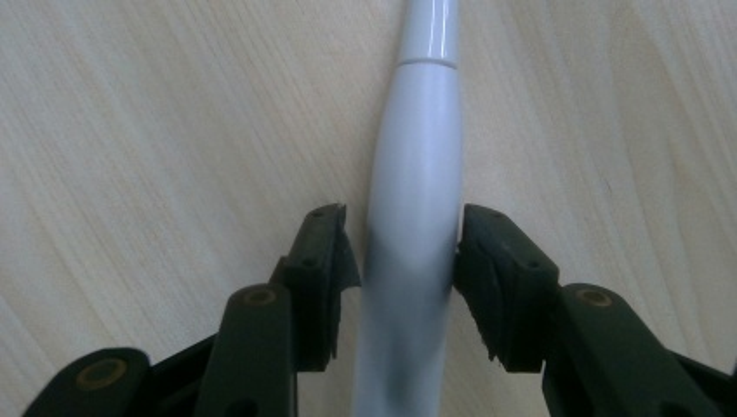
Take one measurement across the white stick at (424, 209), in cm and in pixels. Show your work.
Real size ~ 2.1 cm
Edge pixels: (371, 205), (457, 212)
Apparent size = sqrt((457 - 371)**2 + (212 - 205)**2) = 86 px
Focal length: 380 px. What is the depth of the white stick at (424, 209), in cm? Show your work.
Distance from the camera = focal length * real size / apparent size = 380 * 2.1 / 86 = 9.3 cm
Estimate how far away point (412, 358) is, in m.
0.091
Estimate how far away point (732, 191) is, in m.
0.125
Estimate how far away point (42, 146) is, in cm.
11.2
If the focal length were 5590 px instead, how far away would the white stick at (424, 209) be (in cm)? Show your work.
Distance from the camera = focal length * real size / apparent size = 5590 * 2.1 / 86 = 136.5 cm
